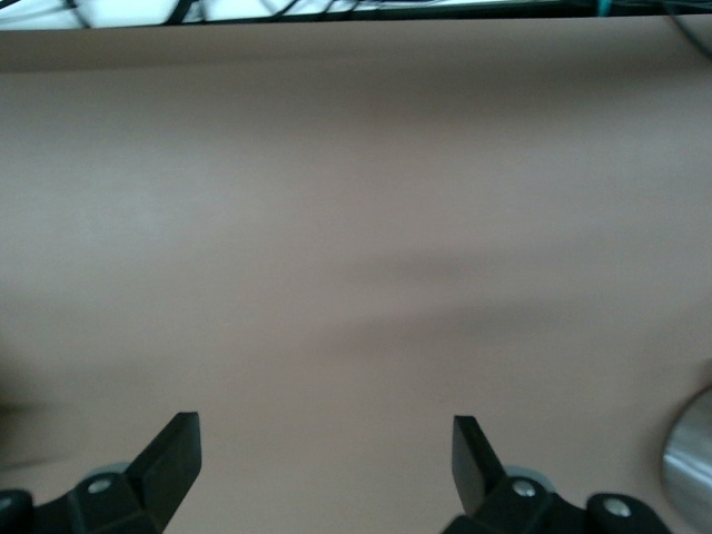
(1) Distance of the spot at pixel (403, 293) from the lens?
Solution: 0.512 metres
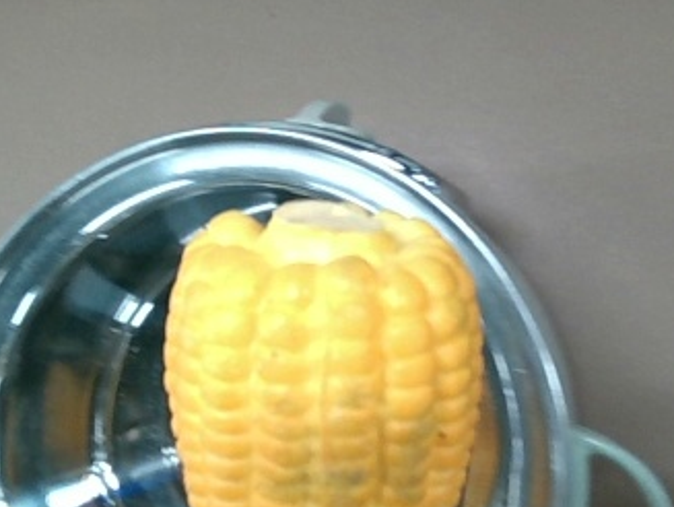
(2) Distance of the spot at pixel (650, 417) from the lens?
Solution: 0.365 metres
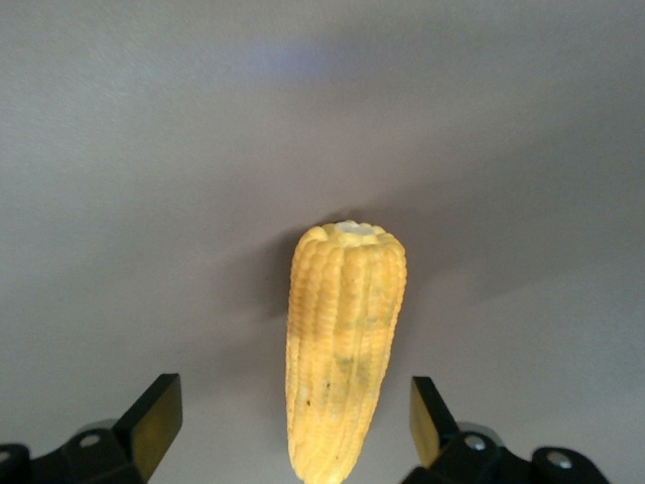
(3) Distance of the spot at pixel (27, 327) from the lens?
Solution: 0.208 metres
